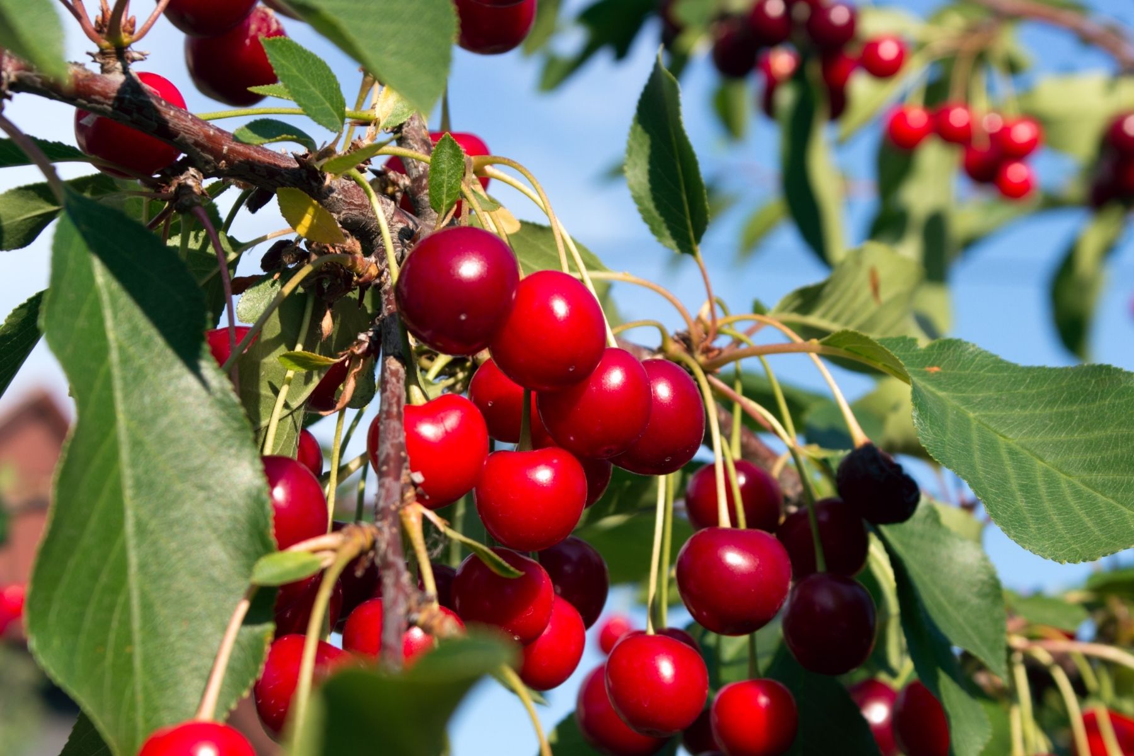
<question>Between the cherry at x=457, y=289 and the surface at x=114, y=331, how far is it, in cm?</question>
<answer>4</answer>
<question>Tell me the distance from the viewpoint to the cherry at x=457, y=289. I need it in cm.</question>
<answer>21</answer>
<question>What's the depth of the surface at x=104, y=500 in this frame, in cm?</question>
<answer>19</answer>
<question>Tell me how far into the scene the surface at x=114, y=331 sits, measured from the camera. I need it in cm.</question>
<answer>20</answer>
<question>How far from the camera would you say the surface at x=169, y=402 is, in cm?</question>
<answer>20</answer>
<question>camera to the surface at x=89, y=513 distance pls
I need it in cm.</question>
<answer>19</answer>
